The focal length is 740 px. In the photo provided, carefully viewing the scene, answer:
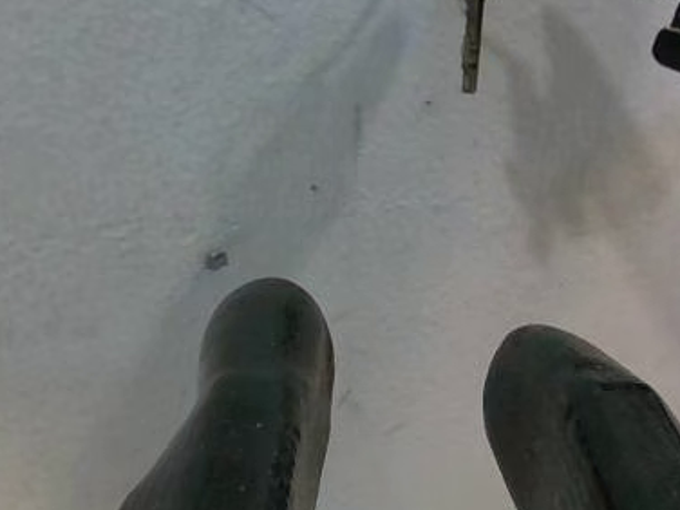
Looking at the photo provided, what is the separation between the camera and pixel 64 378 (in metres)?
0.26

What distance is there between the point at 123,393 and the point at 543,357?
208 millimetres

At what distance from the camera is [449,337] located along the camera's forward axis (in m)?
0.31

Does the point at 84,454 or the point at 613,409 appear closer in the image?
the point at 613,409

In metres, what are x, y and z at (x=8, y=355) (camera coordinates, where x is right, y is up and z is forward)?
(-0.112, -0.034, 0.248)

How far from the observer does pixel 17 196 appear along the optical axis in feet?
0.76

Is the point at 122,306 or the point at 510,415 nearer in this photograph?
the point at 510,415

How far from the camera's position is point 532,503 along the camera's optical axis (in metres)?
0.08

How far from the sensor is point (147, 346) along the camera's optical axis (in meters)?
0.27

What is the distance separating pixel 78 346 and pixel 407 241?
0.420 ft

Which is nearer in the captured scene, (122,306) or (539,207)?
(122,306)

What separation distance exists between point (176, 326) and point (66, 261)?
45mm

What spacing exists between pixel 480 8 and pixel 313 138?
7.3 centimetres

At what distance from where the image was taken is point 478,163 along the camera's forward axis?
0.953 feet

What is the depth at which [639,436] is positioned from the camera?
0.220ft

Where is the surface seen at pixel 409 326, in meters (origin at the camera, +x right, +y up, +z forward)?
(0.029, -0.030, 0.303)

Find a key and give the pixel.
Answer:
(471, 8)

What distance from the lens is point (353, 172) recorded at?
272 mm
